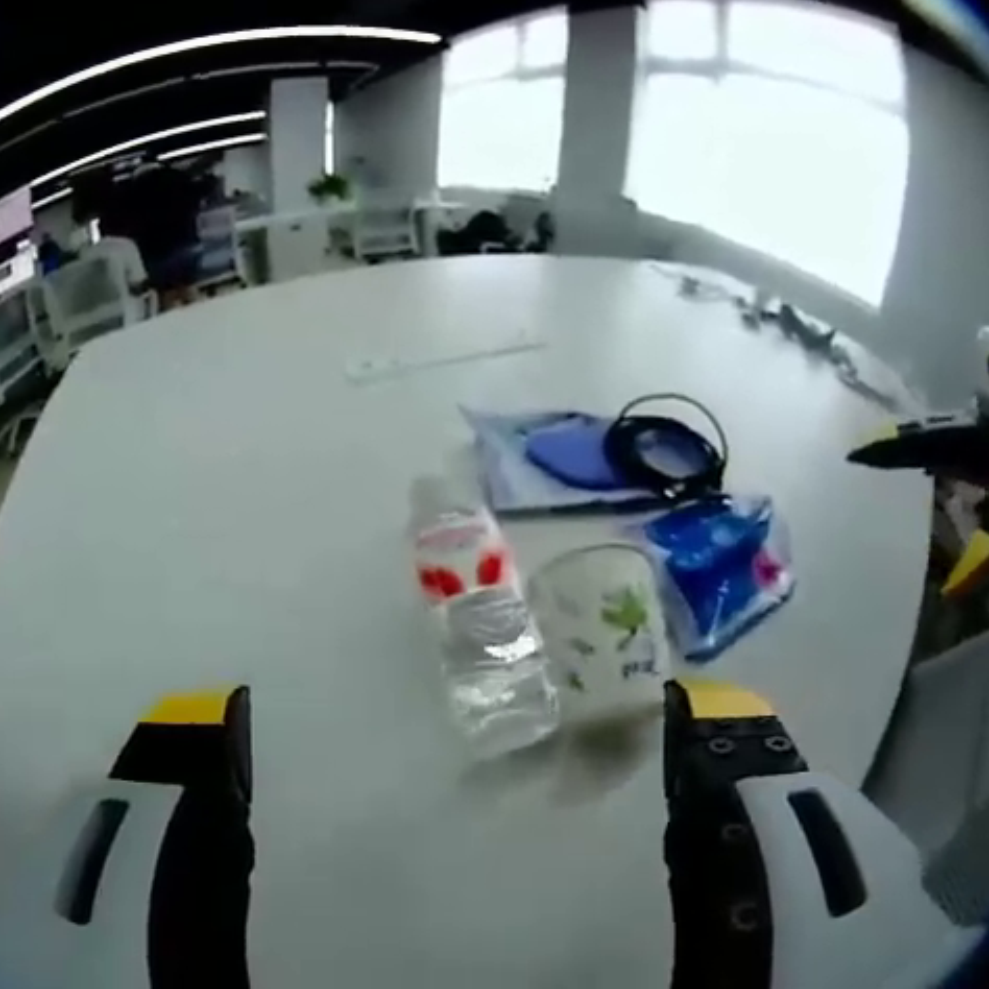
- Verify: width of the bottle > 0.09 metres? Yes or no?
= no
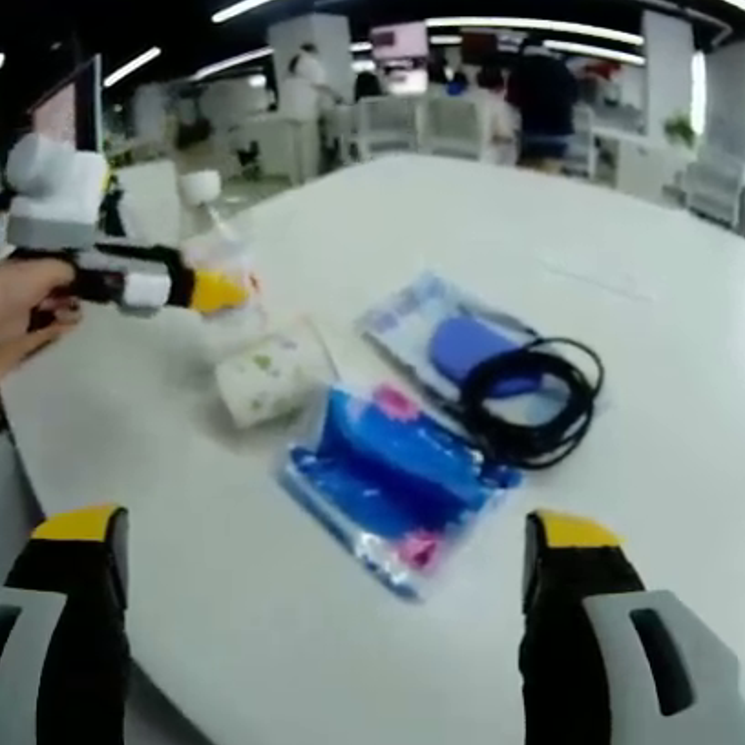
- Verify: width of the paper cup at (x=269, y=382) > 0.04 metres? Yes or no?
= yes
